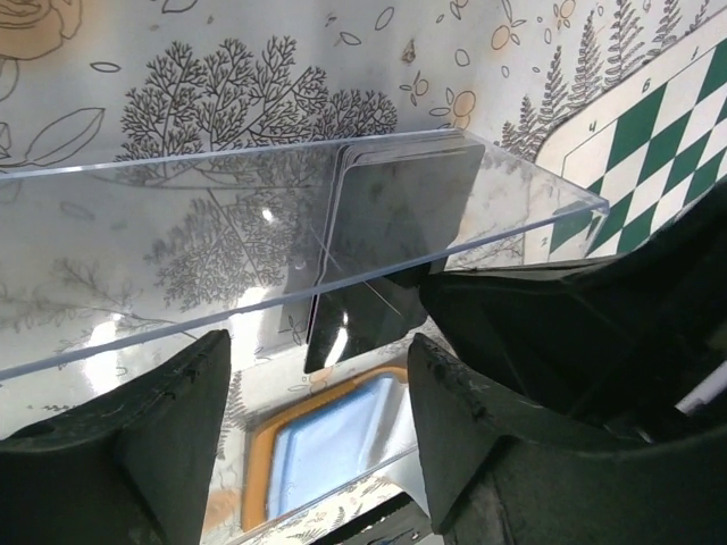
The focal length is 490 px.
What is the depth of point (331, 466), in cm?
27.5
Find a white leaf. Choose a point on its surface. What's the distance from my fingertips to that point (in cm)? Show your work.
Where the fingertips would meet: at (315, 339), depth ~ 14.9 cm
White leaf: at (70, 131), depth ~ 11.2 cm
Ahead = object depth - fingertip depth = 11.2 - 14.9 = -3.7 cm
Right of the fingertips ~ -5.6 cm
Down from the fingertips ~ -5.3 cm
Straight-line distance = sqrt(ahead**2 + right**2 + down**2) = sqrt((-3.7)**2 + (-5.6)**2 + (-5.3)**2) = 8.6 cm
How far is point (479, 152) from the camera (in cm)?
16.9
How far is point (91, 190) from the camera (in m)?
0.122
